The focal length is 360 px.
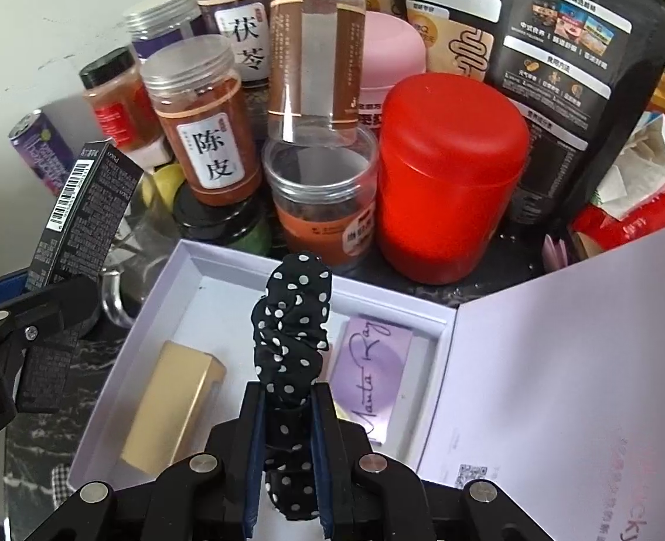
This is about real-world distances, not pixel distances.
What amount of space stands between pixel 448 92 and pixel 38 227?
62.2 cm

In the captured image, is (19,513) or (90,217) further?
(19,513)

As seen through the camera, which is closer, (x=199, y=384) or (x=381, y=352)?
(x=199, y=384)

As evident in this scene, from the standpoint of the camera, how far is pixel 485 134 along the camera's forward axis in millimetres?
187

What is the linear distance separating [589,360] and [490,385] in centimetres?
5.9

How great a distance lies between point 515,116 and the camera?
0.196 m

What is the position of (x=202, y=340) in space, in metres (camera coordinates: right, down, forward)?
(-0.110, 0.059, 0.289)

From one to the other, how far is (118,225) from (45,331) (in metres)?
0.059

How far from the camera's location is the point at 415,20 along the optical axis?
24.1 cm

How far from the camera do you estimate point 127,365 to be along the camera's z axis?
0.773 ft

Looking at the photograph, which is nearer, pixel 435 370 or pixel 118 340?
pixel 435 370

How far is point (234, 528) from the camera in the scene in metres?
0.058

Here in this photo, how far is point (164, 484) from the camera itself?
0.202 feet

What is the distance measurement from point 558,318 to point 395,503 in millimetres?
136

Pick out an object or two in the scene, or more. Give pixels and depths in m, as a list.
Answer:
- shallow white cardboard gift box (154, 319): 0.261 m
- gold rectangular carton (173, 413): 0.221 m
- red lidded canister (447, 190): 0.212 m

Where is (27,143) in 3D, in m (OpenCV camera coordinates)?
(-0.344, -0.159, 0.288)

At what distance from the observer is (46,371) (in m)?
0.113

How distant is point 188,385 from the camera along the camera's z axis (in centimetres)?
23.1
